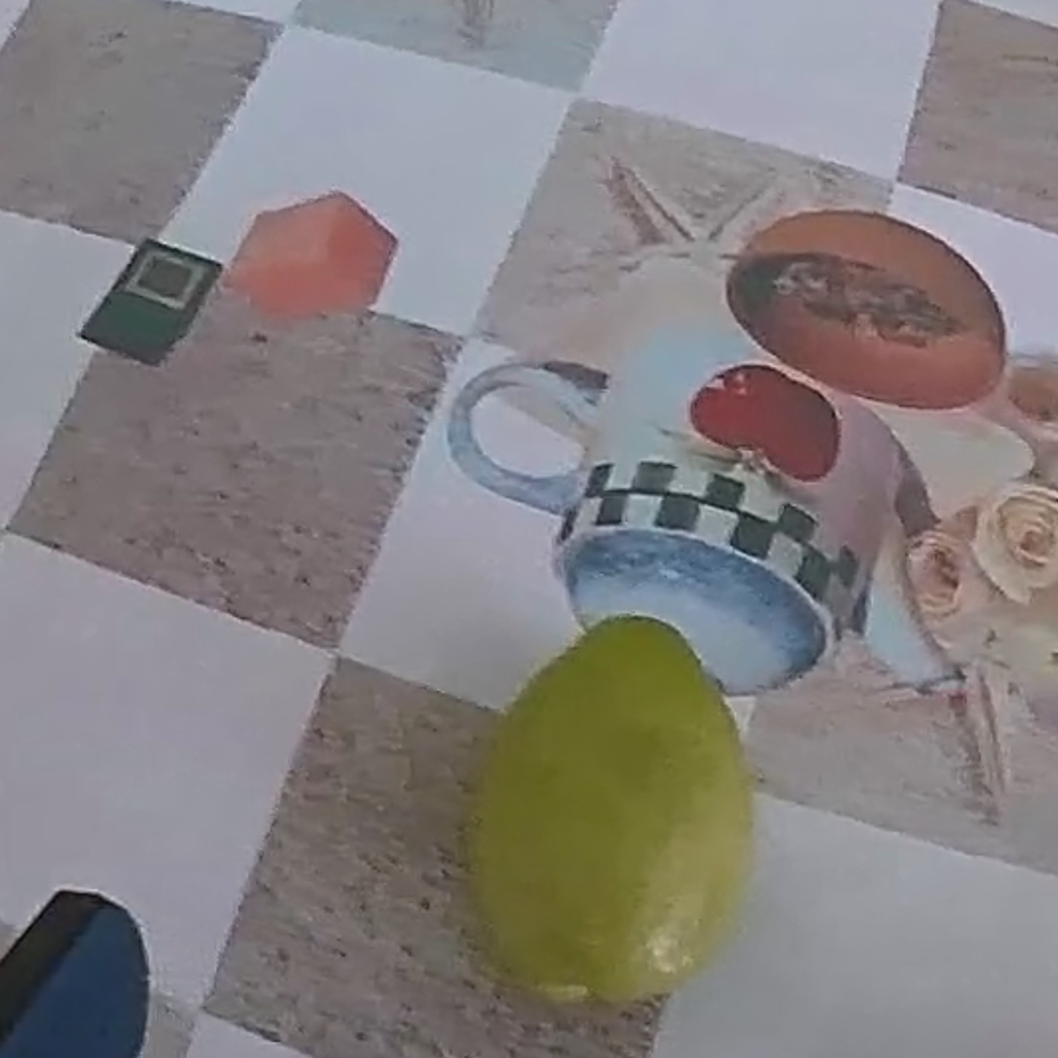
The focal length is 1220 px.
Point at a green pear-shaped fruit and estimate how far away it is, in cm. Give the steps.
Position in the image: (614, 793)
Edge pixels: (609, 622), (609, 1001)
Apparent size = 1001 - 622 = 379 px
Real size: about 5.2 cm
Distance = focal length * real size / apparent size = 1220 * 5.2 / 379 = 16.7 cm
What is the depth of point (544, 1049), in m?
0.171
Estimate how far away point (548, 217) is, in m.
0.225
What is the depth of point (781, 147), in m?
0.234
